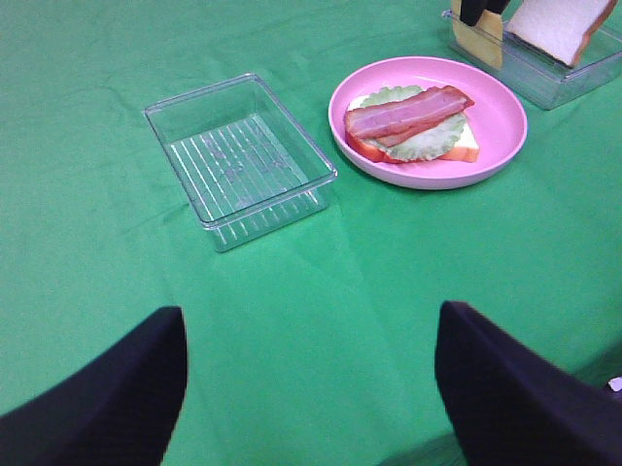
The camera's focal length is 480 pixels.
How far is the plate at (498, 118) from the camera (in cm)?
50.2
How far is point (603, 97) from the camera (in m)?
0.581
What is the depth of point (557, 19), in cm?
61.3
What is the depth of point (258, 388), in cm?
36.1
